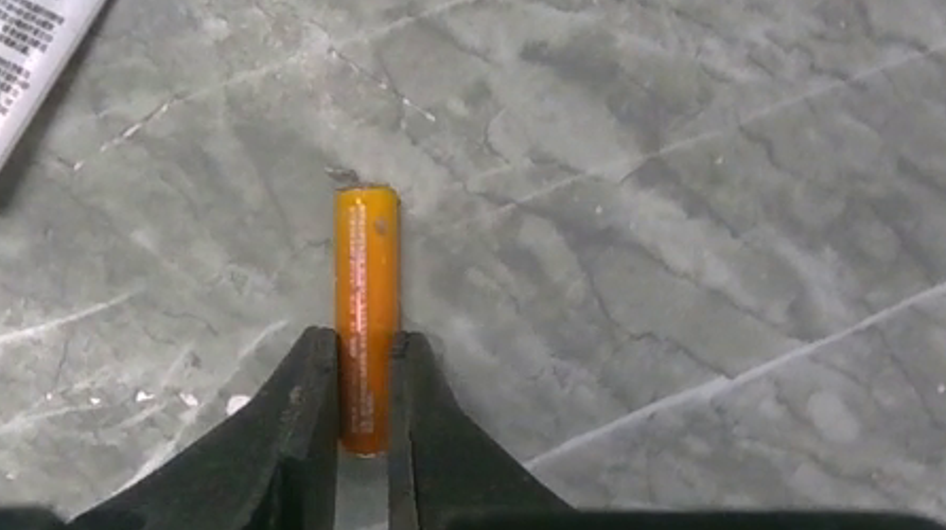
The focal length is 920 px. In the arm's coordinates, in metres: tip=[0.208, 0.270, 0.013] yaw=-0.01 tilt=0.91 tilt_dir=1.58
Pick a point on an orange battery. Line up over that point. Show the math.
Orange battery: at (368, 246)
Where the gripper would land: (367, 345)
Offset right in the image ~ 0.001 m
Offset up in the image ~ 0.017 m
Image right, in the arm's axes = (cos(yaw), sin(yaw)) = (cos(-0.01), sin(-0.01)) = (1.000, -0.010)
Image up, in the arm's axes = (-sin(yaw), cos(yaw)) = (0.010, 1.000)
Move = offset right * image right + offset up * image up = 0.001 * (1.000, -0.010) + 0.017 * (0.010, 1.000) = (0.001, 0.017) m
New position = tip + move = (0.208, 0.270) + (0.001, 0.017) = (0.209, 0.287) m
Length of the move = sqrt(0.001**2 + 0.017**2) = 0.017 m
Lined up before moving (within 0.02 m)? 0.017 < 0.02, so yes
